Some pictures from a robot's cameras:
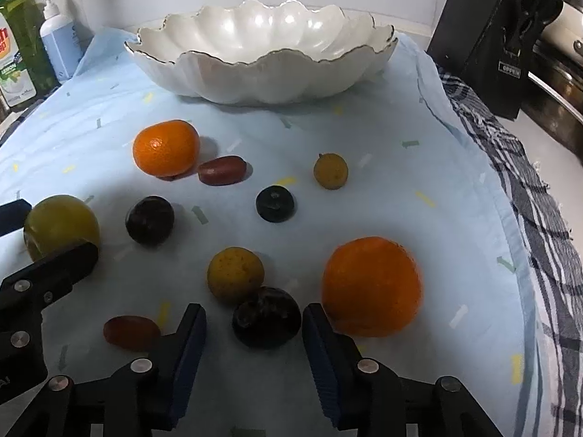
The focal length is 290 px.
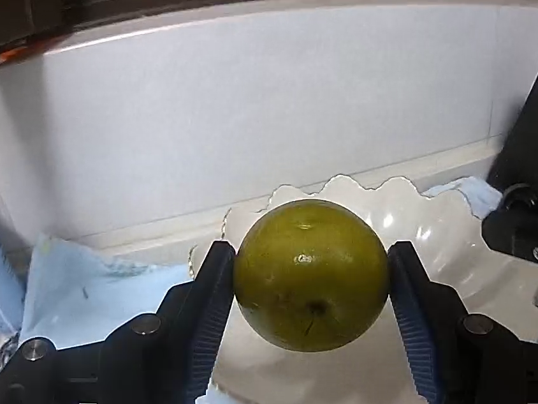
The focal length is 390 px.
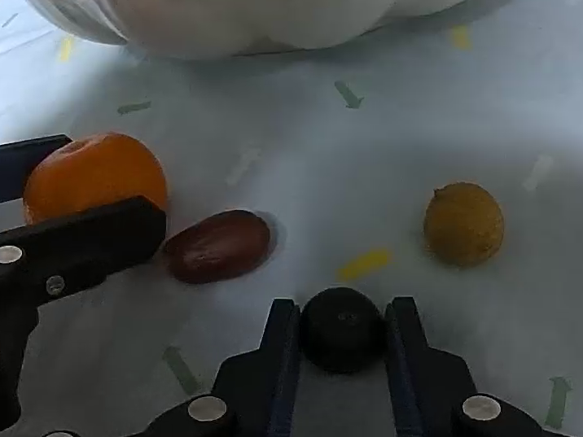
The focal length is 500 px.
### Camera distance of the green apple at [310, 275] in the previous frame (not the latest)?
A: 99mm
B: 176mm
A

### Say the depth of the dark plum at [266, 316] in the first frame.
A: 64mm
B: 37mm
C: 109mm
C

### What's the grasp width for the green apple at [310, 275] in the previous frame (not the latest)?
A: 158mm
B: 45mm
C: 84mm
B

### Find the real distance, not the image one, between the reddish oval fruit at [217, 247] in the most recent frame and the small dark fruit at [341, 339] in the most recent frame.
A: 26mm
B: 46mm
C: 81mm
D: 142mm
B

